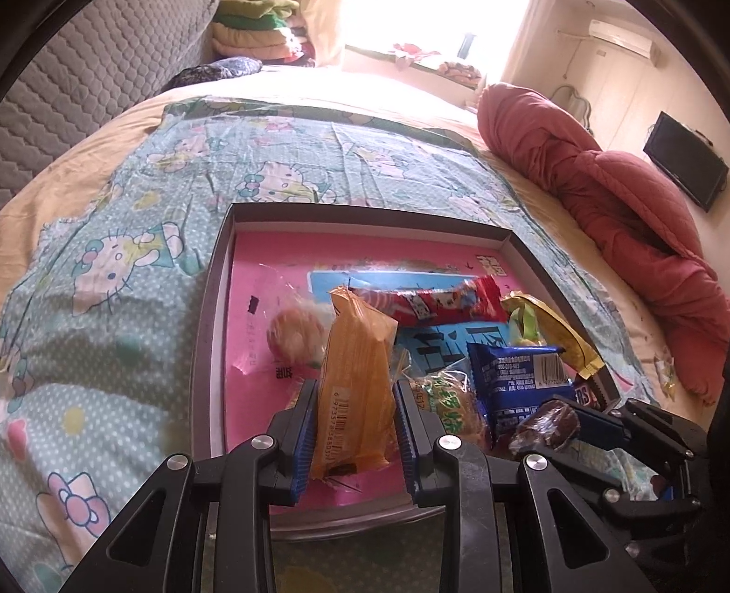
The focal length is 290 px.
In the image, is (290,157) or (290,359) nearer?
(290,359)

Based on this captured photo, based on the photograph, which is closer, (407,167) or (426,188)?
(426,188)

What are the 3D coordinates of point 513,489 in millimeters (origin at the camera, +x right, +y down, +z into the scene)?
(42, 53, 59)

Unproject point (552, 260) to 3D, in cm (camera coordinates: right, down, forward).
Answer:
(29.0, -5.9, 37.7)

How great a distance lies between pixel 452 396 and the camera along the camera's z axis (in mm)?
136

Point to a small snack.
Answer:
(666, 377)

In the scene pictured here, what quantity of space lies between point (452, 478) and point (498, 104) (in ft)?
2.90

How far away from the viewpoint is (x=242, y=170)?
0.992 ft

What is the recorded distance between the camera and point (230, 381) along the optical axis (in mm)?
141

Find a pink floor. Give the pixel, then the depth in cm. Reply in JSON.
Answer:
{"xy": [253, 330], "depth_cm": 16.9}

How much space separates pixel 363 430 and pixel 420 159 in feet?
1.58

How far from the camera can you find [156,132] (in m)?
0.33

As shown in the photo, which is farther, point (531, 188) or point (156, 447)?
point (531, 188)

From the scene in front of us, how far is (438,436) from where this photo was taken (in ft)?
0.27

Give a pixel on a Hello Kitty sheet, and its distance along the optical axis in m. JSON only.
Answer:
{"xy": [123, 256], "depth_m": 0.172}

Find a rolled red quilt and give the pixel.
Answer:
[622, 204]

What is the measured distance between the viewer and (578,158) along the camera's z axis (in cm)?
51.2

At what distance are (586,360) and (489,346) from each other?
0.10 m

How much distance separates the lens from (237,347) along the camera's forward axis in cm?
15.7

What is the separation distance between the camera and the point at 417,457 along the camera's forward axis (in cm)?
7.2

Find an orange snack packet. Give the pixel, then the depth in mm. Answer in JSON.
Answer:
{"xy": [356, 368], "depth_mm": 104}

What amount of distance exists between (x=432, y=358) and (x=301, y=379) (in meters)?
0.09
